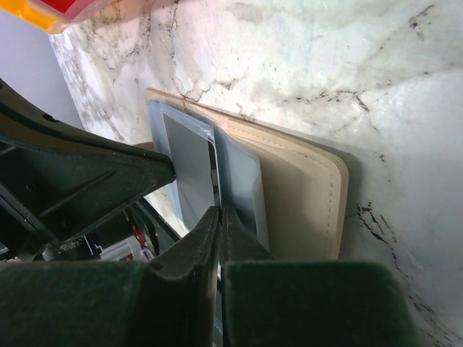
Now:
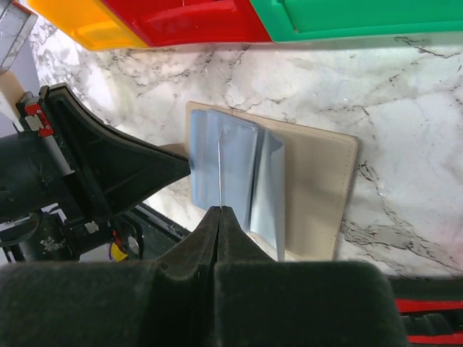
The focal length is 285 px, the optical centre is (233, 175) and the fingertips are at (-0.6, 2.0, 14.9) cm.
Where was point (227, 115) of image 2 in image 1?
[177, 109]
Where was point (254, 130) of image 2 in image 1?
[209, 133]
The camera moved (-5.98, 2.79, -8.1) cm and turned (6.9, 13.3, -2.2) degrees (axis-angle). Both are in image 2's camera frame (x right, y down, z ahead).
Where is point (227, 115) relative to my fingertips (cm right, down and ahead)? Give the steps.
Same point in image 1: (177, 109)
Lens distortion: small
Corrected for the turn = (177, 109) rotated by (-6.9, -13.3, 2.2) degrees = (108, 137)
Shift in x = 108 - 227 = -119 px
Pixels from centre = 108 - 233 = -125 px
Depth = (focal length × move right - pixels from centre × move ahead) / shift = (285 × (-5.98) - (-125) × (-8.1)) / (-119) = (-1704.3 - 1012.5) / (-119) = -2716.8 / (-119) = 22.8 cm
Right of the camera = (x - centre x) × depth / focal length = (227 - 233) × 22.8 / 285 = -0.5 cm
Down from the camera = (y - centre y) × depth / focal length = (115 - 175) × 22.8 / 285 = -4.8 cm
From the fingertips = (right, down, depth) - fingertips = (-0.5, -4.8, 22.8) - (-0.6, 2.0, 14.9) = (0.1, -6.8, 7.9) cm
Would closing now pinch that exact spot? no
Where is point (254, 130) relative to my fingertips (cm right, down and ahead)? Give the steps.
Same point in image 1: (209, 133)
Lens distortion: small
Corrected for the turn = (209, 133) rotated by (-6.9, -13.3, 2.2) degrees = (141, 164)
Shift in x = 141 - 254 = -113 px
Pixels from centre = 141 - 233 = -92 px
Depth = (focal length × move right - pixels from centre × move ahead) / shift = (285 × (-5.98) - (-92) × (-8.1)) / (-113) = (-1704.3 - 745.2) / (-113) = -2449.5 / (-113) = 21.7 cm
Right of the camera = (x - centre x) × depth / focal length = (254 - 233) × 21.7 / 285 = 1.6 cm
Down from the camera = (y - centre y) × depth / focal length = (130 - 175) × 21.7 / 285 = -3.4 cm
From the fingertips = (right, down, depth) - fingertips = (1.6, -3.4, 21.7) - (-0.6, 2.0, 14.9) = (2.2, -5.4, 6.8) cm
Would closing now pinch that exact spot? no
